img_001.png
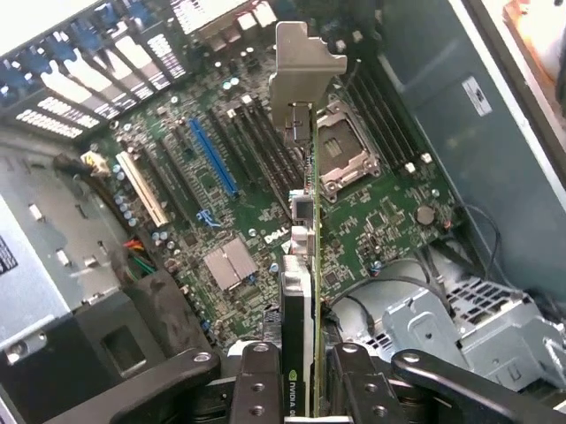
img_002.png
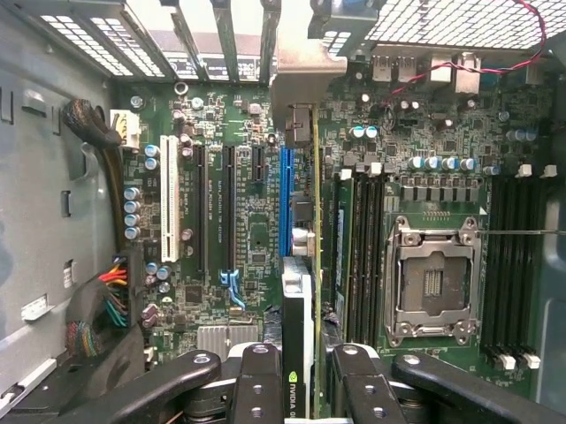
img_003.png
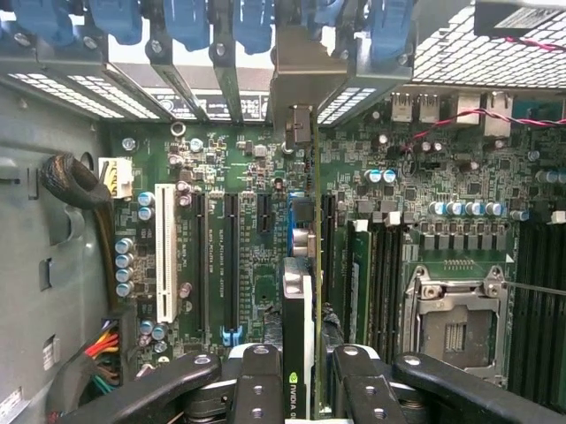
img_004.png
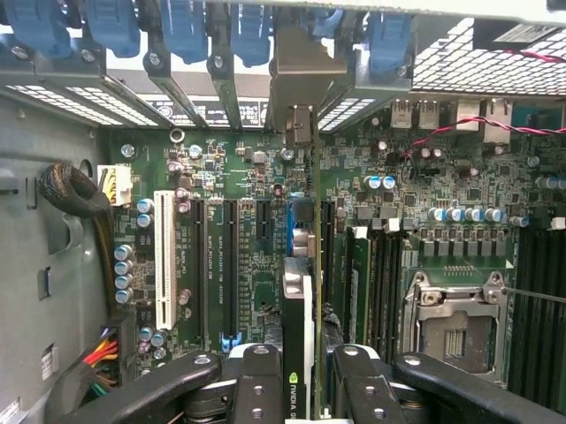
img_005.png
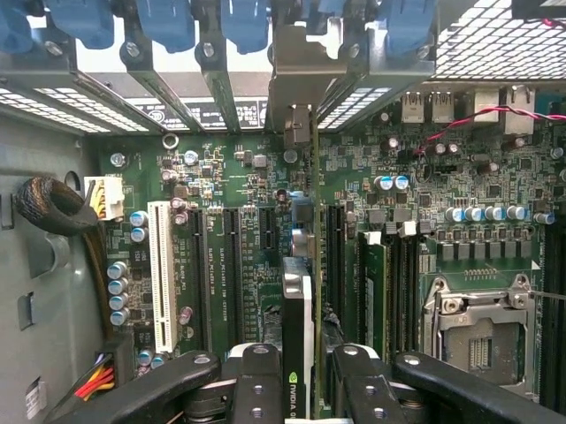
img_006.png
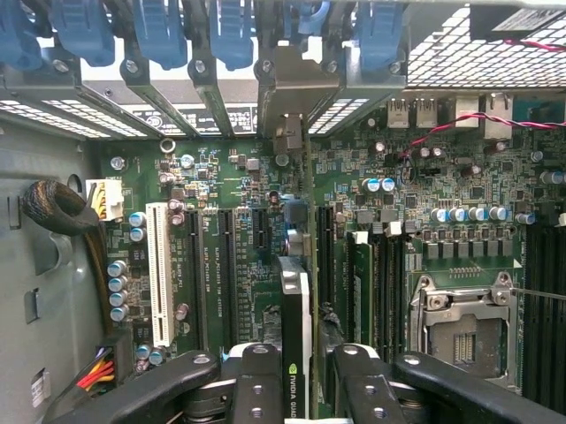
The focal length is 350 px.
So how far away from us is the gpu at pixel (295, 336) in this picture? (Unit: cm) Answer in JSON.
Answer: {"estimate_cm": 13.0}
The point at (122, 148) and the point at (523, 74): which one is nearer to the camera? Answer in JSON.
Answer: {"estimate": "point at (523, 74)"}
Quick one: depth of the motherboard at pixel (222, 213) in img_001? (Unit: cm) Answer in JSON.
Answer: {"estimate_cm": 37.5}
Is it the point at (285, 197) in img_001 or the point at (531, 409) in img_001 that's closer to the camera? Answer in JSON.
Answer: {"estimate": "point at (531, 409) in img_001"}
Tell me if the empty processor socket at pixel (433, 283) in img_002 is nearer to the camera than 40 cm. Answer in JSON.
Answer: {"estimate": true}
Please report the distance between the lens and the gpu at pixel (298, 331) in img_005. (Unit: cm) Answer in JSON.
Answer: {"estimate_cm": 13.2}
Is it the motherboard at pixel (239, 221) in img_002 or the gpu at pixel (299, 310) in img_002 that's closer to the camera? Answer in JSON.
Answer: {"estimate": "gpu"}
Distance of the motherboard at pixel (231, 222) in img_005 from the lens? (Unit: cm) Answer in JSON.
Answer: {"estimate_cm": 20.6}
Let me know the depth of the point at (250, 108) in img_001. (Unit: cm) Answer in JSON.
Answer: {"estimate_cm": 36.8}
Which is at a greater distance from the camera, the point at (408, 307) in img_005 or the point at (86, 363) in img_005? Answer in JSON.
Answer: {"estimate": "point at (408, 307) in img_005"}
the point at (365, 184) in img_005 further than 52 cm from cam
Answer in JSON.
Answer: {"estimate": false}
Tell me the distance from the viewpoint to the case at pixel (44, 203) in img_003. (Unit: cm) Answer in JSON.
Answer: {"estimate_cm": 16.1}
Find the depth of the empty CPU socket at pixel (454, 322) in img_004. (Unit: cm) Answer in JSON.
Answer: {"estimate_cm": 24.2}
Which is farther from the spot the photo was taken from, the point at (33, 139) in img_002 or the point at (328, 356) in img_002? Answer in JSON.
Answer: {"estimate": "point at (33, 139) in img_002"}
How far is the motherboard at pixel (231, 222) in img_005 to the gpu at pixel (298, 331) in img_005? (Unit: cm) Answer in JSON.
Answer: {"estimate_cm": 9.2}
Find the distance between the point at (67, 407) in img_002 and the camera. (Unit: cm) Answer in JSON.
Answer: {"estimate_cm": 14.5}
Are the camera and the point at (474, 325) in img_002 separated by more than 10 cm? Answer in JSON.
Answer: {"estimate": true}
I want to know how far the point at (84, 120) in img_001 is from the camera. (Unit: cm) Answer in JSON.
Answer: {"estimate_cm": 33.8}
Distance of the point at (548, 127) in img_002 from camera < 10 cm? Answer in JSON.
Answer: {"estimate": false}
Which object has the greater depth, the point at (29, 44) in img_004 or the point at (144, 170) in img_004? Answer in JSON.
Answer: {"estimate": "point at (144, 170) in img_004"}
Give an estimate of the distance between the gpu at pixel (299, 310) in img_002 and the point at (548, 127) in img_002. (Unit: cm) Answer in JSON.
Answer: {"estimate_cm": 26.6}
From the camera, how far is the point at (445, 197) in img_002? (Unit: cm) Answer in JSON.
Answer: {"estimate_cm": 25.8}
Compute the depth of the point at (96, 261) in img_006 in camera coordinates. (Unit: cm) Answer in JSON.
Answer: {"estimate_cm": 20.6}
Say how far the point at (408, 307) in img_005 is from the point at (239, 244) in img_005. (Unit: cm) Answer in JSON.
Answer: {"estimate_cm": 11.2}
